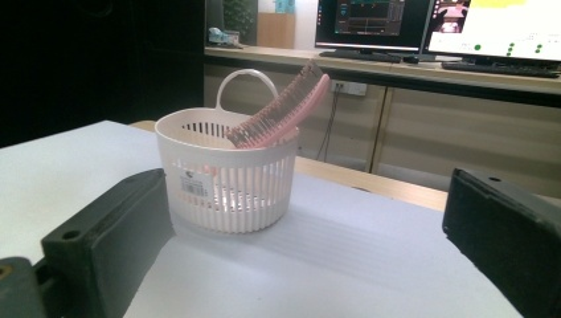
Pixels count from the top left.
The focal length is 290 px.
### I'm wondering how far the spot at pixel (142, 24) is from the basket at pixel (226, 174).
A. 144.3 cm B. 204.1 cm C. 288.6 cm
A.

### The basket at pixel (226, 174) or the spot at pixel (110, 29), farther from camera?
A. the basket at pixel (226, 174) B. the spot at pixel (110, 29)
B.

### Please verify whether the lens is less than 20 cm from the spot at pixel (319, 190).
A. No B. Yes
A.

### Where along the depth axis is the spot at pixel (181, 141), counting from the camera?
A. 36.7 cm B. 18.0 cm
A.

